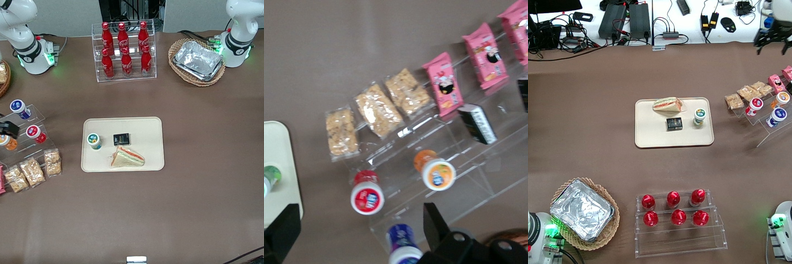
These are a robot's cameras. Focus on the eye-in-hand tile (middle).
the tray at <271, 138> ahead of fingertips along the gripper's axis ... 35 cm.
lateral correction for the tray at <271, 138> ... Left.
